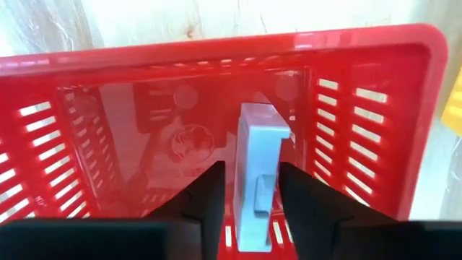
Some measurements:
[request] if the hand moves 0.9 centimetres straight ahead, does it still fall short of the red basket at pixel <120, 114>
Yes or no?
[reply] yes
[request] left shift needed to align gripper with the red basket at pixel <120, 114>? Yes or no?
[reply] yes
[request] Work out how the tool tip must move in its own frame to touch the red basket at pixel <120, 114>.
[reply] 6.7 centimetres to the left, then 2.2 centimetres up, then 1.9 centimetres forward
